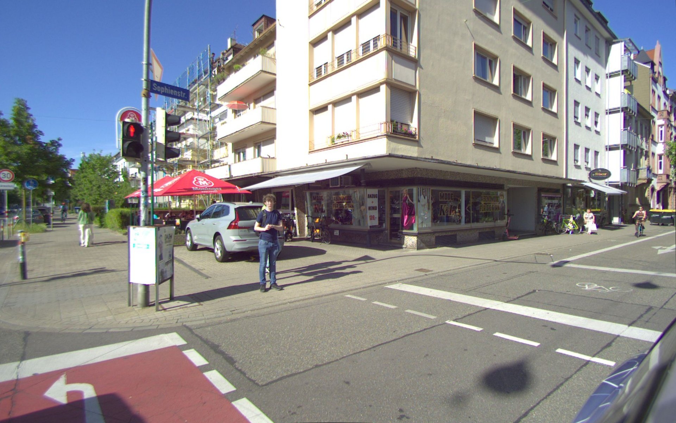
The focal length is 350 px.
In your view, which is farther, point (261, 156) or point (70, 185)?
point (70, 185)

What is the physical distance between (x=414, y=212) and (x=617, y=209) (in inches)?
1108

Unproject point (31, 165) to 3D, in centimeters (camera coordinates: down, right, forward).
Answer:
(-234, -1771, 2052)

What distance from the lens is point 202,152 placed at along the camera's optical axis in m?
28.7

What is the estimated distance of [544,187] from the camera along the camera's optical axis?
1951 cm

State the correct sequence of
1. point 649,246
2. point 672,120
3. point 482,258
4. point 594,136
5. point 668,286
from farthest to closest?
point 672,120 > point 594,136 > point 649,246 > point 482,258 > point 668,286

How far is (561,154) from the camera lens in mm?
21076

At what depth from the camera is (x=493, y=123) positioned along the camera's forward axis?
1611cm

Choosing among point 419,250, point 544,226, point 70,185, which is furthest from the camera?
point 70,185

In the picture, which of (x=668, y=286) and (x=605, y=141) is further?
(x=605, y=141)

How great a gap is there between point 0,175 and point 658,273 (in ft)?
81.8

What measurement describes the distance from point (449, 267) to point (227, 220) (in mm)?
6024

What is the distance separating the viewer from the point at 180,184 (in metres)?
15.1

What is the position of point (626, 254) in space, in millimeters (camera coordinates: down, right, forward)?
(1454, 9353, 11171)

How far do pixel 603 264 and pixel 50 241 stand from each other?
20211 mm

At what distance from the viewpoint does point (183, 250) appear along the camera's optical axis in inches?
466

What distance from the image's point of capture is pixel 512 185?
64.9 feet

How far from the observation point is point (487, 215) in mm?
17210

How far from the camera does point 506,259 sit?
34.7ft

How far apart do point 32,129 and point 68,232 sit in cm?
627

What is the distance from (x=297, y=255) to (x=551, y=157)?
1702cm

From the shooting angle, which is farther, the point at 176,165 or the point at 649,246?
the point at 176,165

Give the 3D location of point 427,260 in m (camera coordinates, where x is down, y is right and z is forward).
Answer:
(1.47, 2.72, 10.12)
